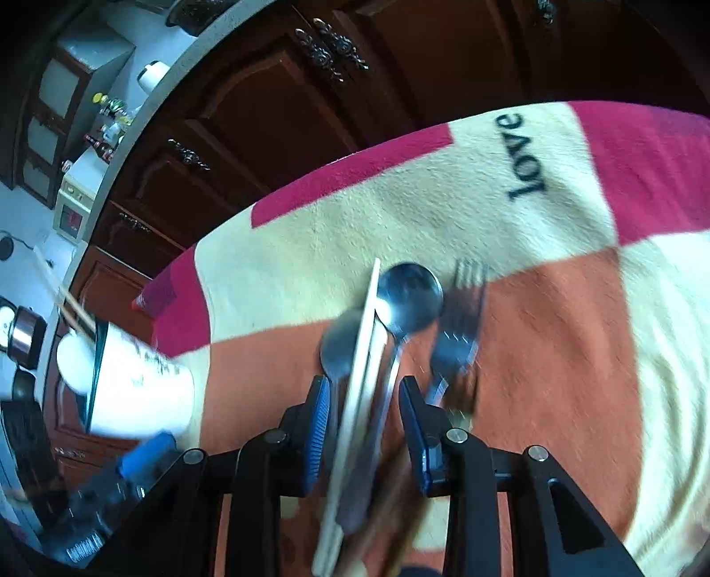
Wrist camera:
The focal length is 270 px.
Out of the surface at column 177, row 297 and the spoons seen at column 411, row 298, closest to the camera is the spoons seen at column 411, row 298.
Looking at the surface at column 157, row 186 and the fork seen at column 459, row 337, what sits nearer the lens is the fork seen at column 459, row 337.
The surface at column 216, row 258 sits 22.8 cm from the camera.
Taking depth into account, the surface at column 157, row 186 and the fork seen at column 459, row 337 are 85.3 cm apart.
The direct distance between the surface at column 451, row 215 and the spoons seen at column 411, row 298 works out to 5.4 cm.
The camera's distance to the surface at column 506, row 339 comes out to 12.7 cm.
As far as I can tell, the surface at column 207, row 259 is 23.4 cm from the camera.
